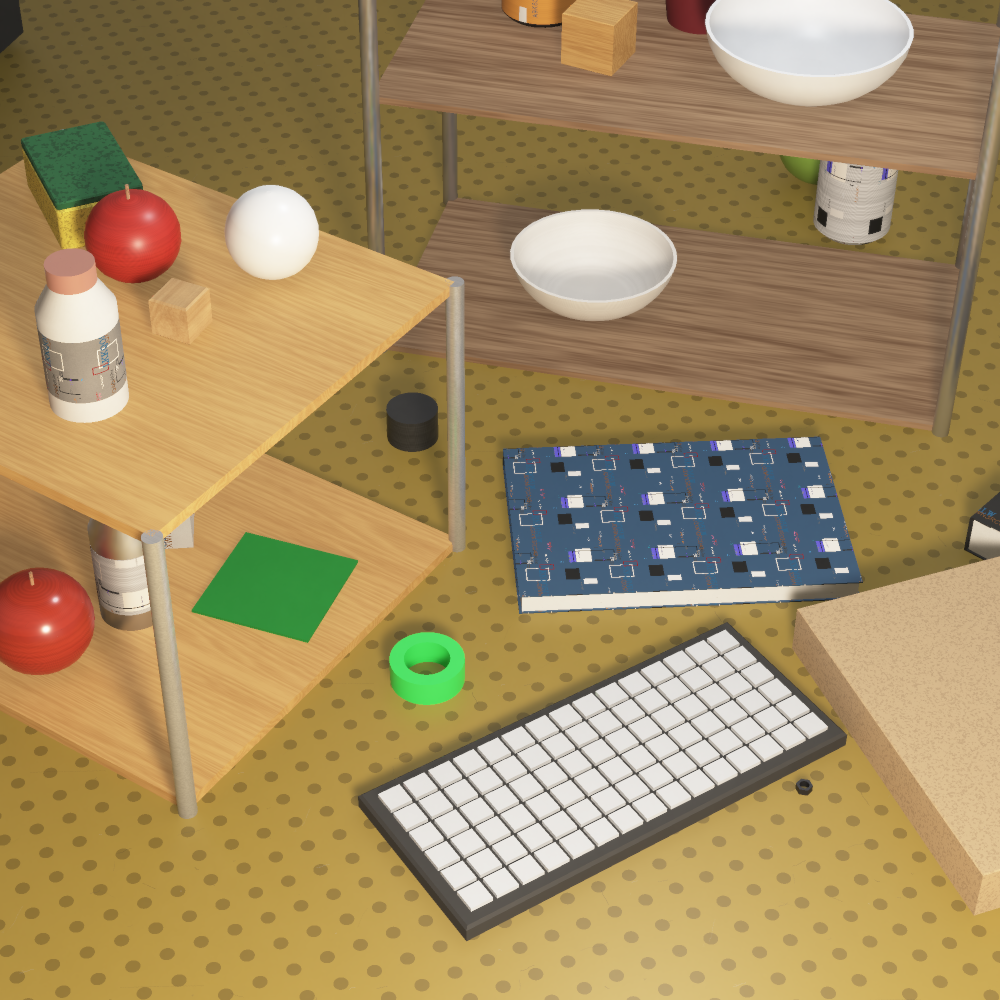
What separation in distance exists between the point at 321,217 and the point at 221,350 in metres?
0.576

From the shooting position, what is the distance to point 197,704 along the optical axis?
4.775 ft

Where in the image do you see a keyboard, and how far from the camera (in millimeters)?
(597, 777), 1395 millimeters

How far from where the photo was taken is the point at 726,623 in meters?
1.511

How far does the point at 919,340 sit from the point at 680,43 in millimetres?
320

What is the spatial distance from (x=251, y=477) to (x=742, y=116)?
46.0 cm

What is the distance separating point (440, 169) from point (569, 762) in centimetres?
76.8

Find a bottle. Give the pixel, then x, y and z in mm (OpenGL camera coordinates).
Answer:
(80, 340), at (-250, 95, -1282)

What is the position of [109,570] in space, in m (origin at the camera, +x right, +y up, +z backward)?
(-0.268, -0.048, -1.475)

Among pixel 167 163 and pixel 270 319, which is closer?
pixel 270 319

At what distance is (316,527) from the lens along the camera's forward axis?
62.83 inches

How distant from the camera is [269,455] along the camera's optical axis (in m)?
1.673

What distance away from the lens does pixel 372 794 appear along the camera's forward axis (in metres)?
1.387

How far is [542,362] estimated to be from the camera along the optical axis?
1759 mm

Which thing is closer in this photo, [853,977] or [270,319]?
[853,977]

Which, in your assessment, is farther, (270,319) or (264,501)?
(264,501)

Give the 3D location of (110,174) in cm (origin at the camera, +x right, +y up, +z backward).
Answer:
(-26.6, 22.2, -146.7)

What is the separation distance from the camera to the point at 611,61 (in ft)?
5.397

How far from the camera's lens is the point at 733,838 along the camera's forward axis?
1.379 metres
